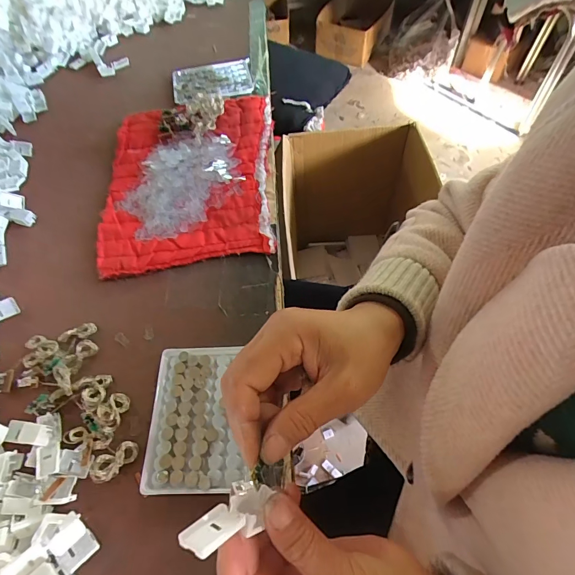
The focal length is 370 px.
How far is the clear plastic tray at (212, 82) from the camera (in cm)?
61.5
